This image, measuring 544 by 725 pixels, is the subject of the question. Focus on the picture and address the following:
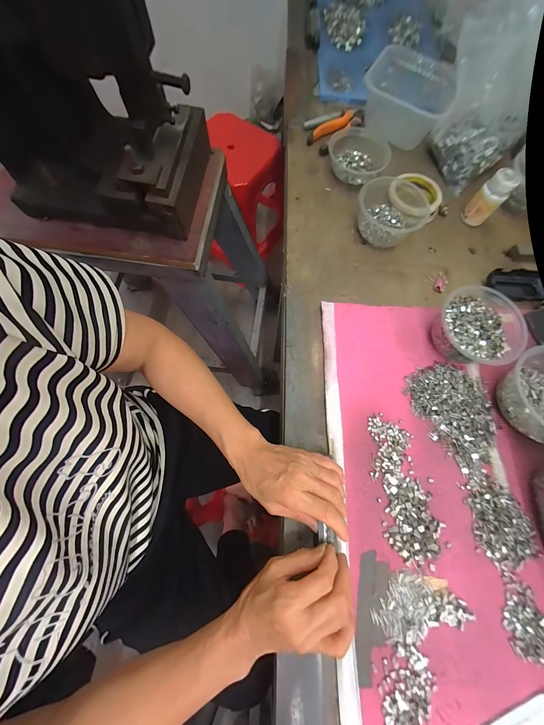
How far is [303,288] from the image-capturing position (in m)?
0.430

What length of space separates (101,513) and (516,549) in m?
0.477

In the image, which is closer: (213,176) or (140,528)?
(140,528)

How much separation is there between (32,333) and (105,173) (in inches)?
14.45

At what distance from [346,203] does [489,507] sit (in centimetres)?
52.5

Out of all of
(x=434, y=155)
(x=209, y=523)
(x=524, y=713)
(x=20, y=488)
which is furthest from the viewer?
(x=209, y=523)

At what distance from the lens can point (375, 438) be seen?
35.3 cm

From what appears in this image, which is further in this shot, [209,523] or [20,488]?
[209,523]

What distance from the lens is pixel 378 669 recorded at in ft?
0.929

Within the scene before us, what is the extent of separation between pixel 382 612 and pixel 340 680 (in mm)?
78

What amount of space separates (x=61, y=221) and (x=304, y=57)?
0.670m

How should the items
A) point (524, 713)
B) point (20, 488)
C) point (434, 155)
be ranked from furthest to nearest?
point (434, 155) → point (524, 713) → point (20, 488)

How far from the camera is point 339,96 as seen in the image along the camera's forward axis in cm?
56.6

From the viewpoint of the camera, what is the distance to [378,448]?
34.9 centimetres

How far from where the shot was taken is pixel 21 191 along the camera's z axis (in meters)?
0.462

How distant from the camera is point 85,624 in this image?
244 mm

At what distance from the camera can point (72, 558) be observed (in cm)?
22.9

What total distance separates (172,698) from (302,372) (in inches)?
14.18

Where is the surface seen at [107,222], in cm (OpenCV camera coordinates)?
(-28.6, -24.8, 47.2)

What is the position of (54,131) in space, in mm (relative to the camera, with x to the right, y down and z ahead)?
(-314, -336, 389)

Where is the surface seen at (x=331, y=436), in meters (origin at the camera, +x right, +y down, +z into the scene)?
(0.083, 0.101, 0.355)

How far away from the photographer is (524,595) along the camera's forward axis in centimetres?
30.2

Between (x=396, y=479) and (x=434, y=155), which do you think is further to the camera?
(x=434, y=155)
